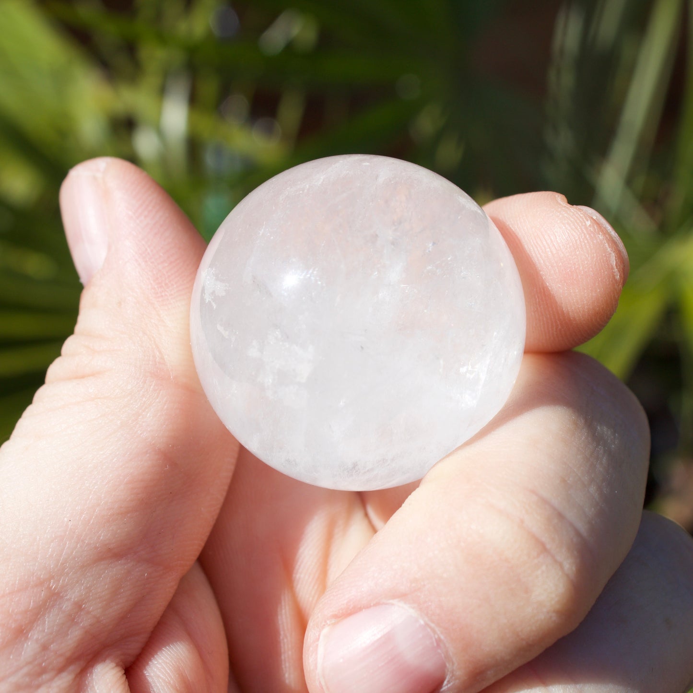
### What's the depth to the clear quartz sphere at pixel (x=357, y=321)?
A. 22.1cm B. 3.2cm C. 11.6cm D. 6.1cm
C.

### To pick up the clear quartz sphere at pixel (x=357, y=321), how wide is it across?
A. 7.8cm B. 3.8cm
B.

